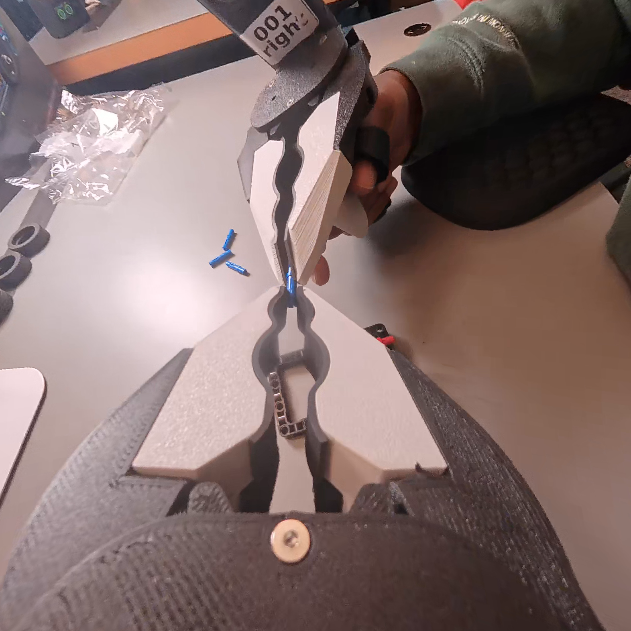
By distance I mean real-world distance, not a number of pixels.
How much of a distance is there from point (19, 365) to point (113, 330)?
0.095 metres

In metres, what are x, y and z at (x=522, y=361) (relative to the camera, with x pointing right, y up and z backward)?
(0.128, -0.029, -0.213)

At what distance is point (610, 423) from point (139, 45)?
2.358 ft

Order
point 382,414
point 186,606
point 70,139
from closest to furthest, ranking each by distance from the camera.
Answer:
point 186,606 → point 382,414 → point 70,139

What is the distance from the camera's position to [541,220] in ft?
0.868

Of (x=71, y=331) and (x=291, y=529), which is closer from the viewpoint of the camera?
(x=291, y=529)

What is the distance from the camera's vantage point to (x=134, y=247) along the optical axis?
1.099 feet

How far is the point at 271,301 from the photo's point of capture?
119mm

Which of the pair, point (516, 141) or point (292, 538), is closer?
point (292, 538)

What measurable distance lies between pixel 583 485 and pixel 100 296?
1.281 ft

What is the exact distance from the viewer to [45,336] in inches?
11.45

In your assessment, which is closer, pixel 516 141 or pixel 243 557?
pixel 243 557

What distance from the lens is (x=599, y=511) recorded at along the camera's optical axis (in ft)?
0.559

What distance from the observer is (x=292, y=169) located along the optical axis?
19.0 cm

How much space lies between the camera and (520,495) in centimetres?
6.3

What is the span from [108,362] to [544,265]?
34.9cm

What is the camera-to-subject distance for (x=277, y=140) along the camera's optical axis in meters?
0.201

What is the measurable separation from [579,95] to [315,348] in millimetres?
352

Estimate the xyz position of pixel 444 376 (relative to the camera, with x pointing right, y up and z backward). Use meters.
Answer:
(0.082, -0.040, -0.216)

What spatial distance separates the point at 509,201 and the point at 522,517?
257mm

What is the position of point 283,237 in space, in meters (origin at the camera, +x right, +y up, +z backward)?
(-0.017, 0.039, -0.164)

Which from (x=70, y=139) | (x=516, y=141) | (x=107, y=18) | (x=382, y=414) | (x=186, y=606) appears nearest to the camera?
(x=186, y=606)

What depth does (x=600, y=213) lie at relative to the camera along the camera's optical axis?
0.259 metres
